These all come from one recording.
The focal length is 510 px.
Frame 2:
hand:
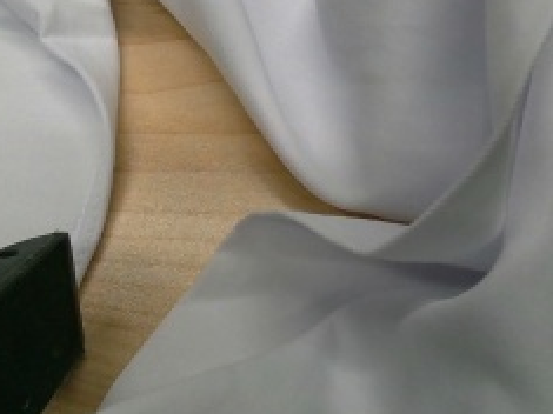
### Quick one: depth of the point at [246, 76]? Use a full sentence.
The point at [246, 76] lies at roughly 0.097 meters from the camera.

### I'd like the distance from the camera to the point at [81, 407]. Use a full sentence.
The distance between the lens and the point at [81, 407] is 0.078 meters.

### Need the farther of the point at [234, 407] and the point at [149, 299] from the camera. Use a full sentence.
Given the point at [234, 407] and the point at [149, 299], the farther one from the lens is the point at [149, 299].

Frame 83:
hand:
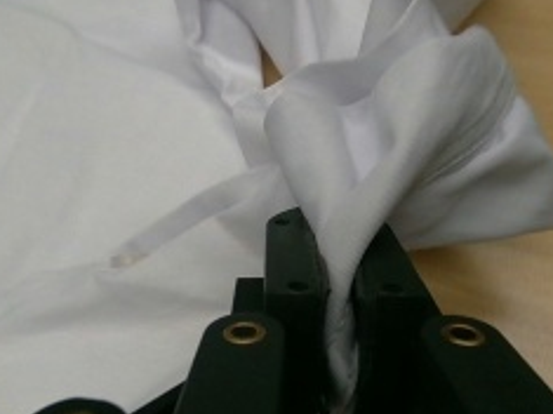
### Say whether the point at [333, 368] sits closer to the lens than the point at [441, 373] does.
No

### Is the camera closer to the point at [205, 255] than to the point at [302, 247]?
No

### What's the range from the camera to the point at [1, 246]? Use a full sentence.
From the viewpoint of this photo, the point at [1, 246] is 0.180 meters away.

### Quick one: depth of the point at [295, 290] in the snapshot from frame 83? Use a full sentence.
The camera sees the point at [295, 290] in the snapshot from frame 83 at a depth of 0.080 meters.

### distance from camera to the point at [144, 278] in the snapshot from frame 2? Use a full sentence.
The image puts the point at [144, 278] in the snapshot from frame 2 at a depth of 0.100 meters.

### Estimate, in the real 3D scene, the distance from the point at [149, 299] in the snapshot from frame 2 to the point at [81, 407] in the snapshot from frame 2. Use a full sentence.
The point at [149, 299] in the snapshot from frame 2 and the point at [81, 407] in the snapshot from frame 2 are 0.025 meters apart.

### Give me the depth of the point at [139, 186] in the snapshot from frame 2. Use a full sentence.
The depth of the point at [139, 186] in the snapshot from frame 2 is 0.111 meters.

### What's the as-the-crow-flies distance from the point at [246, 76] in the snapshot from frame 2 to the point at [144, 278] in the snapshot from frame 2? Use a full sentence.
The straight-line distance between the point at [246, 76] in the snapshot from frame 2 and the point at [144, 278] in the snapshot from frame 2 is 0.044 meters.

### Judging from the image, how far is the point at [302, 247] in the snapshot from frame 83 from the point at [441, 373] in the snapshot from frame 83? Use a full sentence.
The direct distance between the point at [302, 247] in the snapshot from frame 83 and the point at [441, 373] in the snapshot from frame 83 works out to 0.036 meters.

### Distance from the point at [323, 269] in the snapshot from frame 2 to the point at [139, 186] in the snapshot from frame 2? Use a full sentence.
The point at [139, 186] in the snapshot from frame 2 and the point at [323, 269] in the snapshot from frame 2 are 0.047 meters apart.

